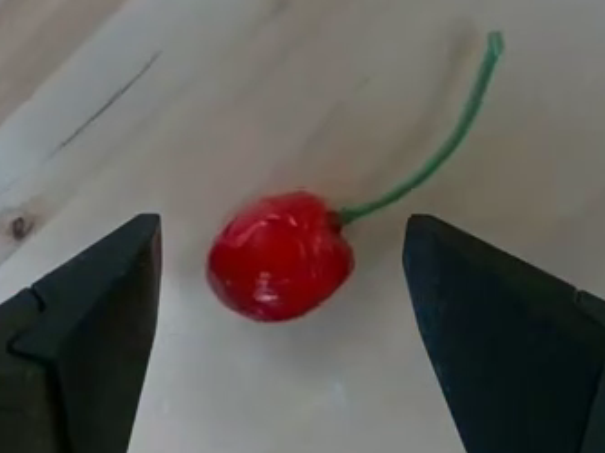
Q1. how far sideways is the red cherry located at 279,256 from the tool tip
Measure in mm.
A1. 4 mm left

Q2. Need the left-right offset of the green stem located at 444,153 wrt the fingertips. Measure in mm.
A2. 29 mm right

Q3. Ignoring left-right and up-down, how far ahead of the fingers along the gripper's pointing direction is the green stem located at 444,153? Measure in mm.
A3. Roughly 10 mm

